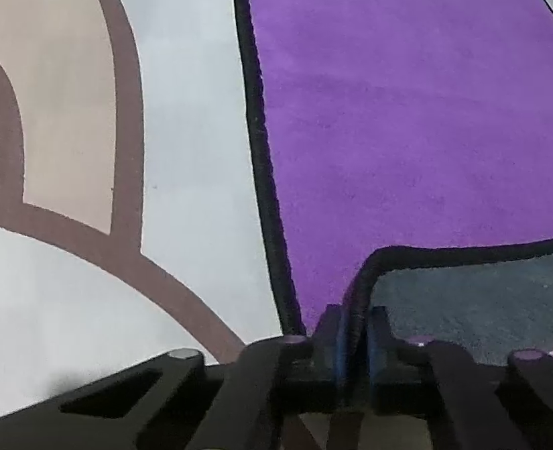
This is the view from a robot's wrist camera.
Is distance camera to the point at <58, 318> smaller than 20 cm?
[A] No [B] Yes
B
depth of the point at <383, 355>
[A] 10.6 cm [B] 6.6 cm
A
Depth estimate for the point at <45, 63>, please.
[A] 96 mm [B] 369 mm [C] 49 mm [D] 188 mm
D
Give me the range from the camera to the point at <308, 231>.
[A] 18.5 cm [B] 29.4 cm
A
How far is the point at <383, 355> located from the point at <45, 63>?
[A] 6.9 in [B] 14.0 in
A
